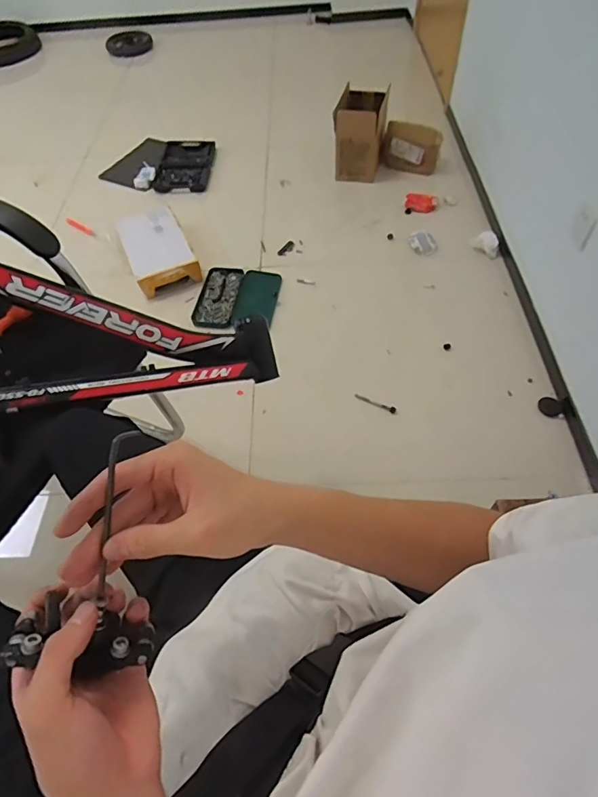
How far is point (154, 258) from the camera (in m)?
1.543
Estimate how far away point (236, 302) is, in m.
1.500
